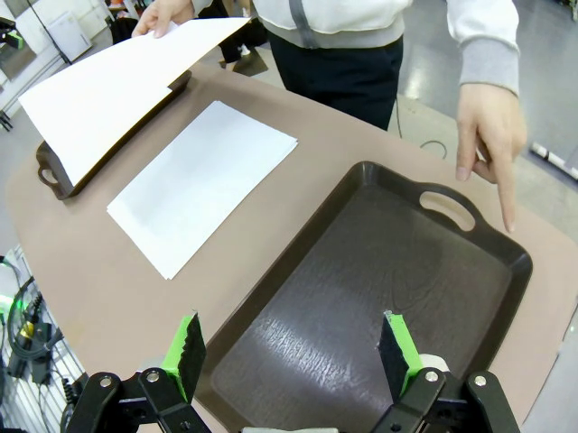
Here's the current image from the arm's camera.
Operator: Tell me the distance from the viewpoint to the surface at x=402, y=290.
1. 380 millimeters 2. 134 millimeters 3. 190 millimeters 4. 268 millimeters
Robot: 1.
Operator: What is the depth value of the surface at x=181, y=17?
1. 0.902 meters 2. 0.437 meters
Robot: 2.
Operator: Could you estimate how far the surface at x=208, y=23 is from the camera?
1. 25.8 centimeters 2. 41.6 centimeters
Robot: 2.
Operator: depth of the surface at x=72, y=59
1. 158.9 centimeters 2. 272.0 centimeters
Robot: 2.
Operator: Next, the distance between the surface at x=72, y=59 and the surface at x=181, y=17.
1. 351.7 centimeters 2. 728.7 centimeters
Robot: 1.
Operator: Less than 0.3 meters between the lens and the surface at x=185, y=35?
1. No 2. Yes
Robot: 1.
